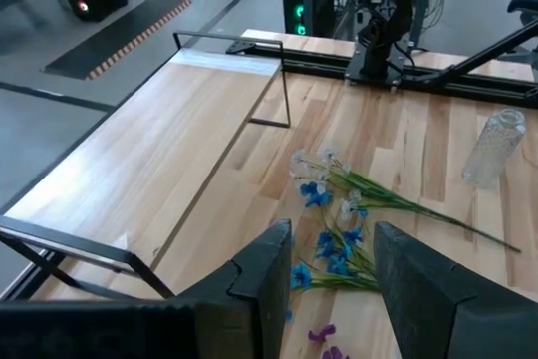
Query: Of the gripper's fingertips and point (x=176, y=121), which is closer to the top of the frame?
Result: point (x=176, y=121)
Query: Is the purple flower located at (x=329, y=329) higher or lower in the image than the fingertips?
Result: lower
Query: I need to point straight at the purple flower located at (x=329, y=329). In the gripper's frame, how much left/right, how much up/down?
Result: right by 1.5 centimeters, down by 24.5 centimeters
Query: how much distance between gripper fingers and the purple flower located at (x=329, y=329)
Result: 32.1 centimeters
